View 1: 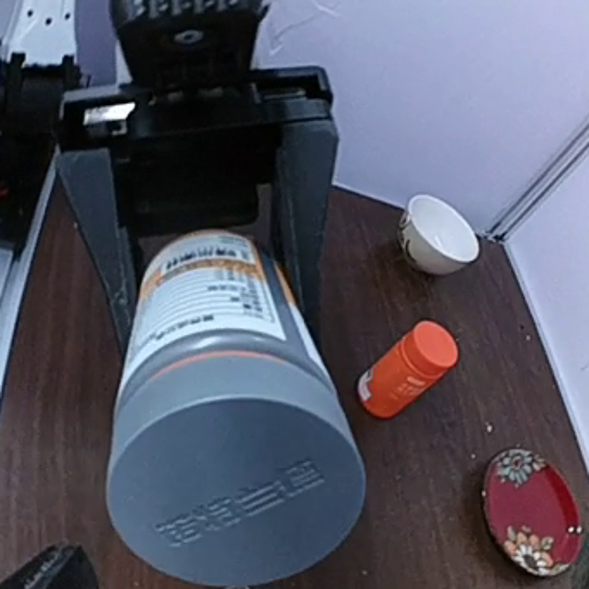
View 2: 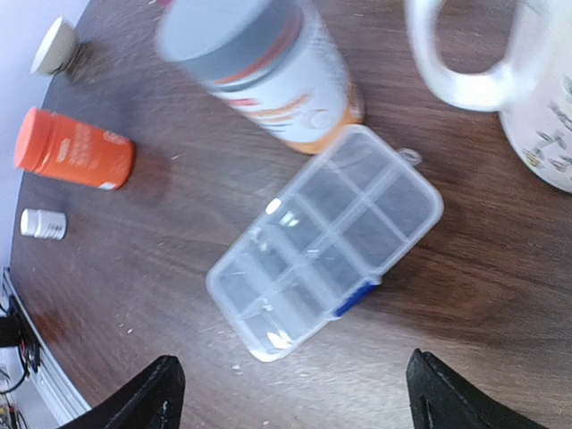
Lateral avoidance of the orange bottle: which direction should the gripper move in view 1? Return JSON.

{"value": "left"}

